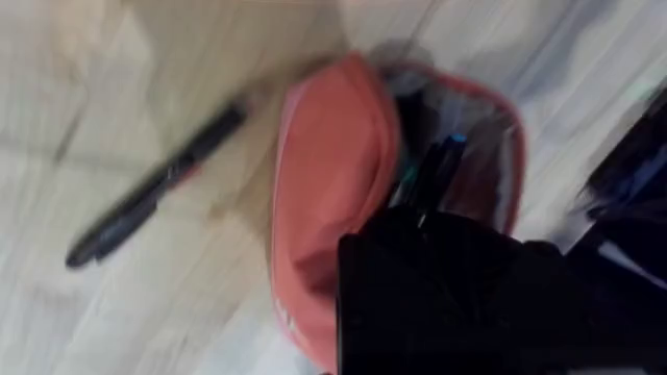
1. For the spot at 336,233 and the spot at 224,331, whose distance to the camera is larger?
the spot at 224,331
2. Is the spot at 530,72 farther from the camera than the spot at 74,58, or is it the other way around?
the spot at 530,72
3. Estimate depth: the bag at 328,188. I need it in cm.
17.5 centimeters
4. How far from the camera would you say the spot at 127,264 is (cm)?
22.7 centimeters
